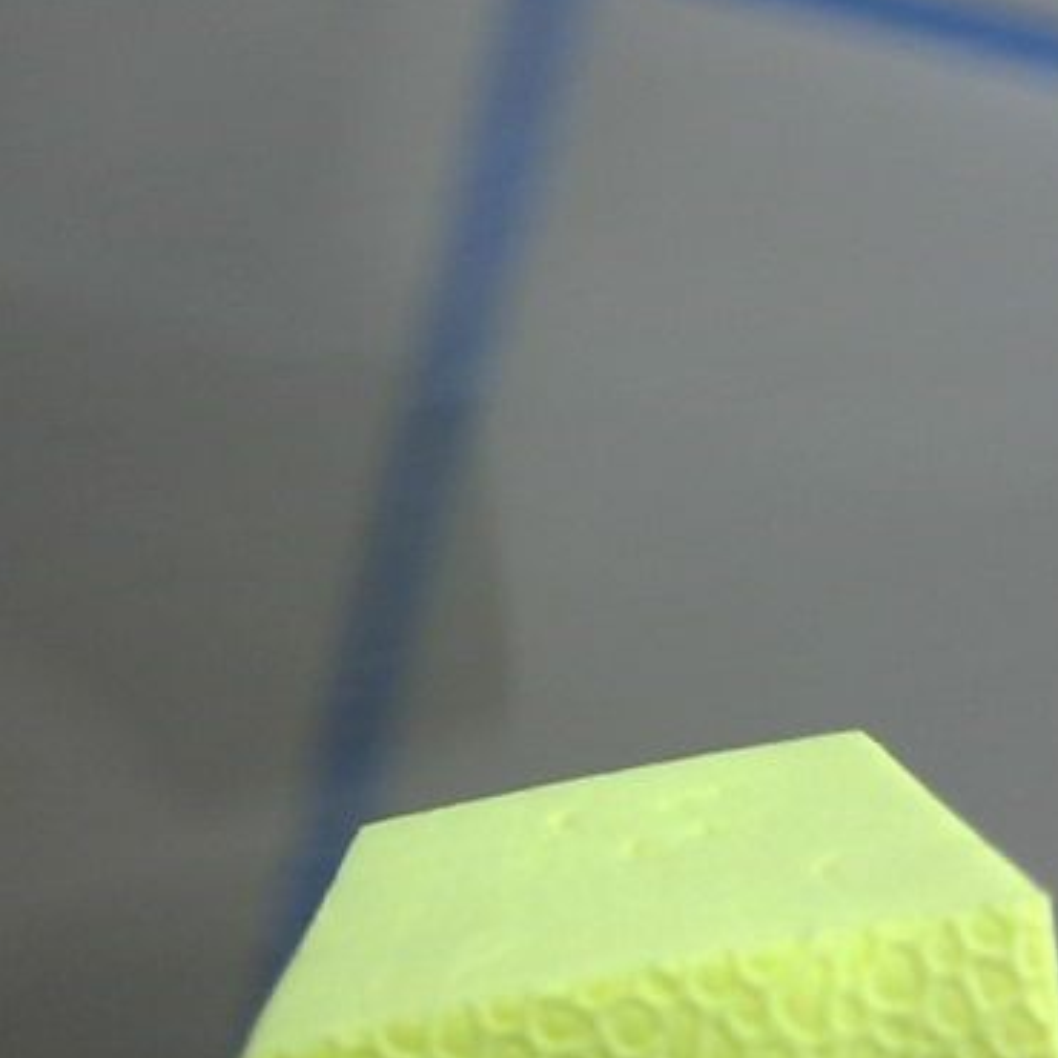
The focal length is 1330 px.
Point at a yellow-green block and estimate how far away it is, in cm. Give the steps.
Position in the image: (508, 1027)
Edges: (296, 956), (1056, 956)
Size in the image = 1056 - 296 = 760 px
Physical size: about 6.8 cm
Distance from the camera = focal length * physical size / size in the image = 1330 * 6.8 / 760 = 11.9 cm
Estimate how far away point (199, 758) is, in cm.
23.3
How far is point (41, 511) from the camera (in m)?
0.228
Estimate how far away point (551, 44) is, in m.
0.237
